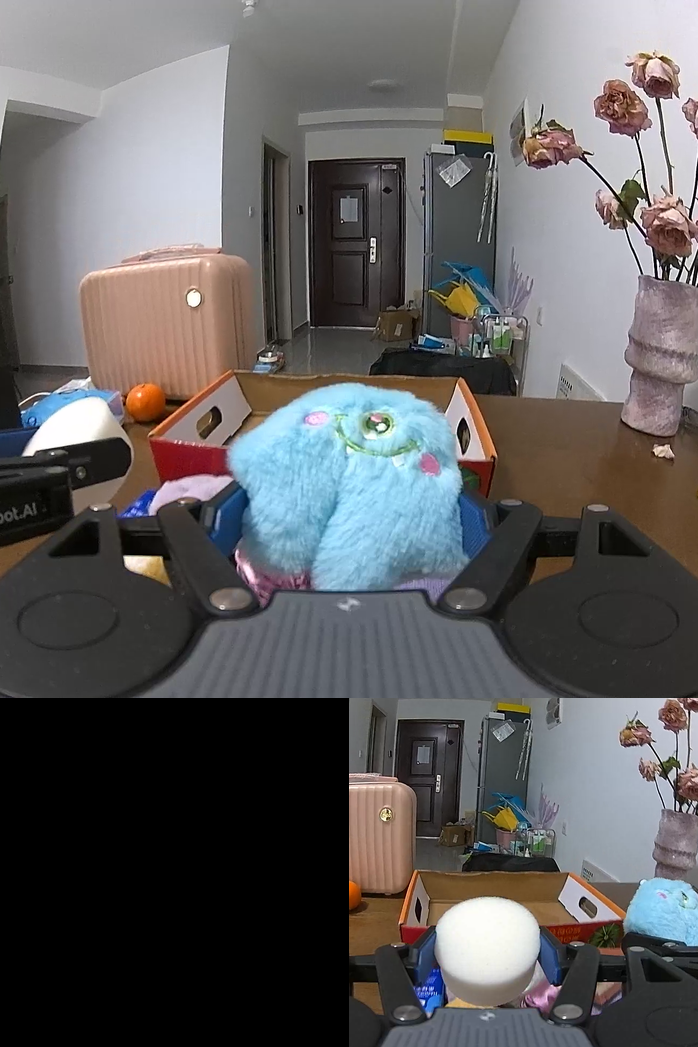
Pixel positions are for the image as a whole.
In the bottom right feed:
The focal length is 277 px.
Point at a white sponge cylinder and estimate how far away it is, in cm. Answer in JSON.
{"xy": [487, 949], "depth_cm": 11.5}
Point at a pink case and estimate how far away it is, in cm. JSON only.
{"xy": [349, 836], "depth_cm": 50.0}
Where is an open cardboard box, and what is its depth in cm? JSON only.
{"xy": [490, 886], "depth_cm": 56.0}
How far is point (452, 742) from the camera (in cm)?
436.9
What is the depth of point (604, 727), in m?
1.332
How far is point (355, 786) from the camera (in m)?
0.479
